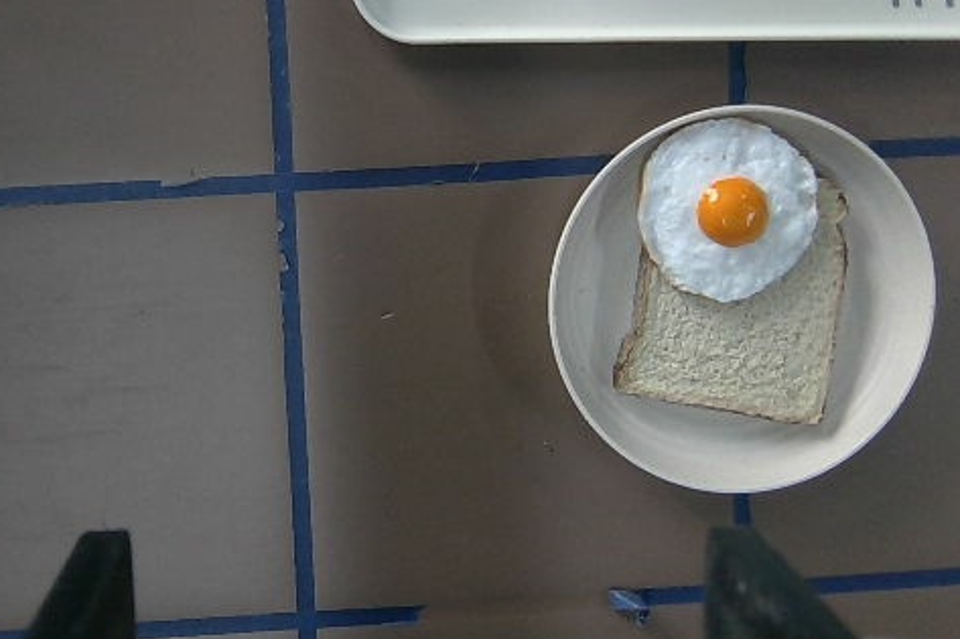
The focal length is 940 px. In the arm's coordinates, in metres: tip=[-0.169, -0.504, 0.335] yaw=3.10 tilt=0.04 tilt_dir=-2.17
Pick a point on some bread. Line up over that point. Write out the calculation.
Bread: at (753, 356)
Going straight down, the gripper lands at: (349, 277)
Error right in the picture: about 0.209 m
Error up in the picture: about -0.040 m
Picture right, in the arm's axes = (cos(yaw), sin(yaw)) = (cos(3.10), sin(3.10)) = (-0.999, 0.042)
Picture up, in the arm's axes = (-sin(yaw), cos(yaw)) = (-0.042, -0.999)
Move = error right * picture right + error up * picture up = 0.209 * (-0.999, 0.042) + (-0.040) * (-0.042, -0.999) = (-0.207, 0.049) m
New position = tip + move = (-0.169, -0.504) + (-0.207, 0.049) = (-0.376, -0.455) m
Distance to move = sqrt((-0.207)^2 + 0.049^2) = 0.213 m
Lined up to begin with (within 0.02 m)? 0.213 >= 0.02, so no
